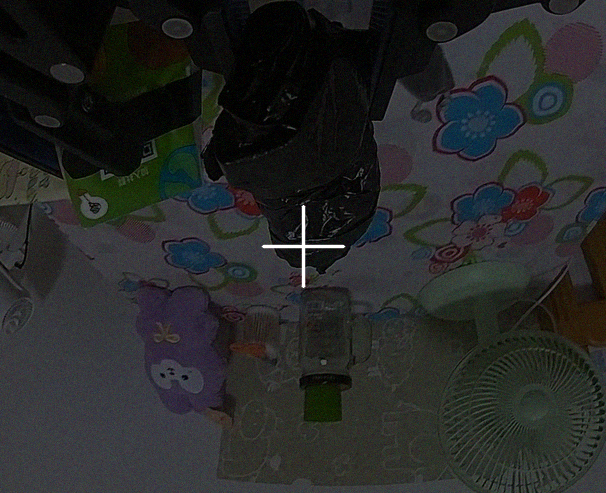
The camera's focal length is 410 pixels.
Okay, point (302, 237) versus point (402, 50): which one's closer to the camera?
Point (402, 50) is nearer the lens.

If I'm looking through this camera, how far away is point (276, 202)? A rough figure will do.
Approximately 12 cm.

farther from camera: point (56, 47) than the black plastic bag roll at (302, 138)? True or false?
False

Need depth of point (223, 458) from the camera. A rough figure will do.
Close to 60 cm.

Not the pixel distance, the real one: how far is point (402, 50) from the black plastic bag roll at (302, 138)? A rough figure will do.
Roughly 3 cm.

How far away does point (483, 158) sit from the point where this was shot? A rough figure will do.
Close to 35 cm.

